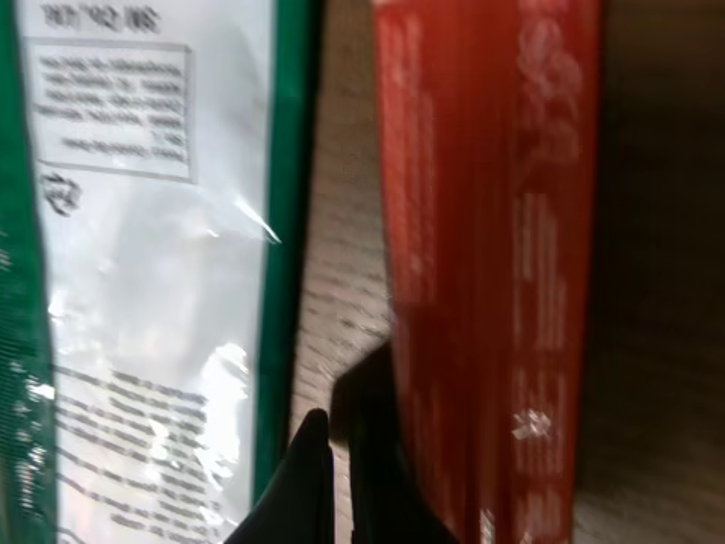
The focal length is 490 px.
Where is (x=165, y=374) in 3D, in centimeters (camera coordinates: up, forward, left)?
(-2.1, 10.0, 4.1)

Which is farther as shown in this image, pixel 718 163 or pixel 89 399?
pixel 89 399

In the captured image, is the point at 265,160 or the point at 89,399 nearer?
the point at 265,160

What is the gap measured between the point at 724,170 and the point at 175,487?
11.6 centimetres

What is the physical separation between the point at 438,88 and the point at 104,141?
2.47 inches

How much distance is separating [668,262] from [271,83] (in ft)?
0.22

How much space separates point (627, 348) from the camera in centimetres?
7.7

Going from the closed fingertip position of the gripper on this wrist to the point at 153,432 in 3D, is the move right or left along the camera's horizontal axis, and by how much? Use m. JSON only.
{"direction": "left", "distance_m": 0.040}

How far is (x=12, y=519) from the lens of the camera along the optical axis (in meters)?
0.12

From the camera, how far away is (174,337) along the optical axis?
0.320ft

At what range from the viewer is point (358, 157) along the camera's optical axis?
0.275 feet

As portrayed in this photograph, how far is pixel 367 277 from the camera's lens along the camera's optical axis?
0.09 m

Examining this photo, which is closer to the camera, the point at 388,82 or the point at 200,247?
the point at 388,82

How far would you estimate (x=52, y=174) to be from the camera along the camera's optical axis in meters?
0.09

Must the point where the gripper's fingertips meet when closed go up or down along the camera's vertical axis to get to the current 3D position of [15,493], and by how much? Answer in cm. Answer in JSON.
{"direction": "down", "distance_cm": 2.2}

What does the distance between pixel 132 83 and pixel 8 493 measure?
4.25 inches

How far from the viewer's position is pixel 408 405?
0.07m

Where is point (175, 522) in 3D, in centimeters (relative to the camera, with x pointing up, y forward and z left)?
(-5.7, 10.9, 4.3)

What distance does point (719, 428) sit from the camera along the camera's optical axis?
0.07m

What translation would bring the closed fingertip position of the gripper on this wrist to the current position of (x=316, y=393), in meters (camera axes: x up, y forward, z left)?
(0.010, 0.002, 0.003)

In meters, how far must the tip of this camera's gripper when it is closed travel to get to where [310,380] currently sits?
0.01

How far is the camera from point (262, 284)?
0.301ft

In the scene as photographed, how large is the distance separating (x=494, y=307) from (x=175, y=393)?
2.70 inches

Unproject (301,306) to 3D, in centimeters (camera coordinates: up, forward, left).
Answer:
(-0.7, 9.5, 1.2)

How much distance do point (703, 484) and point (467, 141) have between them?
6.4 centimetres
